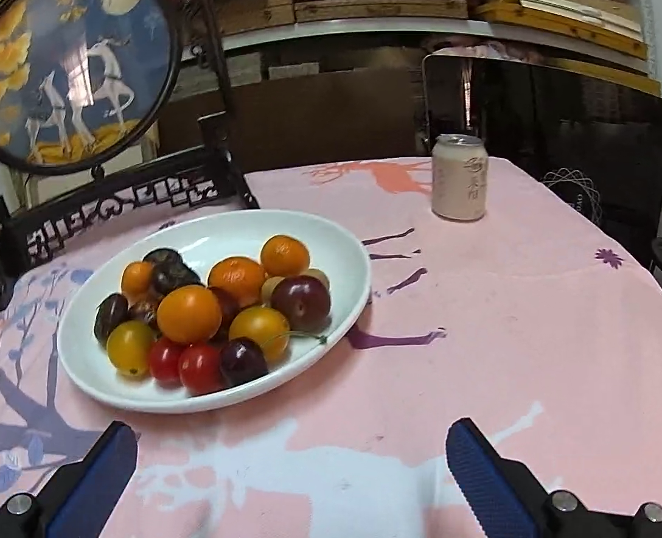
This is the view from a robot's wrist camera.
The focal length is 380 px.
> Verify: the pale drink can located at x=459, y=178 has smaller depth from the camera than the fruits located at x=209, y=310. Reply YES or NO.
NO.
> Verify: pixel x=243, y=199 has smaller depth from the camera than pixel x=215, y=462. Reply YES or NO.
NO.
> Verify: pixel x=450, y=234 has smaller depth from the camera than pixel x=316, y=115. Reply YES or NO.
YES.
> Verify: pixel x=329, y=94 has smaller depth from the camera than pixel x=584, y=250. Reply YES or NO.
NO.
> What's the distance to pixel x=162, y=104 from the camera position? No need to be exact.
Around 17 inches.
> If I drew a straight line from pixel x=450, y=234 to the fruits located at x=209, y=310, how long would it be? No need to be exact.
Around 10 inches.
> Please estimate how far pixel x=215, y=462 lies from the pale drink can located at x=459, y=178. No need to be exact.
Around 14 inches.
